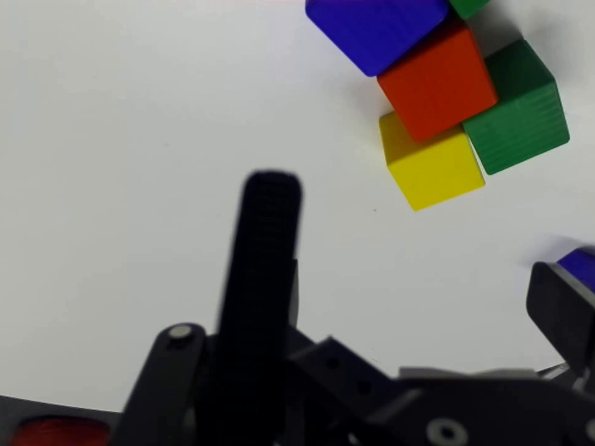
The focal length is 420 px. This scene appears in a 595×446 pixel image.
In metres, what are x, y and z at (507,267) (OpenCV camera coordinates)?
(0.219, 0.046, 0.424)

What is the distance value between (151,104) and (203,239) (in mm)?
142

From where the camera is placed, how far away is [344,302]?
0.477 meters

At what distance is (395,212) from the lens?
365 mm

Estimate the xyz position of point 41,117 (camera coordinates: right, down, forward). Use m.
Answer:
(-0.172, -0.072, 0.301)

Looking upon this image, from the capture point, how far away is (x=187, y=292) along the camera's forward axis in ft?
1.527

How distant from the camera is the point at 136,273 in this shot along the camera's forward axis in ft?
1.445

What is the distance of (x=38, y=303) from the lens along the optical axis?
0.489 meters

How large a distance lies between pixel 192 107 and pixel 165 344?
0.219m

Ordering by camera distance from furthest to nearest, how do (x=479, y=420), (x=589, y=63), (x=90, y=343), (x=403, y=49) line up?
(x=90, y=343) → (x=589, y=63) → (x=403, y=49) → (x=479, y=420)

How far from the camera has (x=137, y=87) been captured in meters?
0.281

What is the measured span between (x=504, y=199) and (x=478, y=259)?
0.279 ft

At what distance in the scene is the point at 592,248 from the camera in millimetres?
399

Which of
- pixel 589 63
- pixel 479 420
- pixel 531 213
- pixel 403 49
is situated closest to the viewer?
pixel 479 420

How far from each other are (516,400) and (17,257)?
0.463m

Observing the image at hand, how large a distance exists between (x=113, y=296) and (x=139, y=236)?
0.386 ft

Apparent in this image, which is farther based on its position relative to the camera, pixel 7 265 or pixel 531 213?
pixel 7 265

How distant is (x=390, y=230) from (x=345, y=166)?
9.0 centimetres

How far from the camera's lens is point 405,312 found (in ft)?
1.620

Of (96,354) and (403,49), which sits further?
(96,354)

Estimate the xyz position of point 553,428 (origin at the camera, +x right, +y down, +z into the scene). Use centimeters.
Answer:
(4.4, 3.5, 7.0)

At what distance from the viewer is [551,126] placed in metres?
0.234

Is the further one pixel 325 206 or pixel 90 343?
pixel 90 343
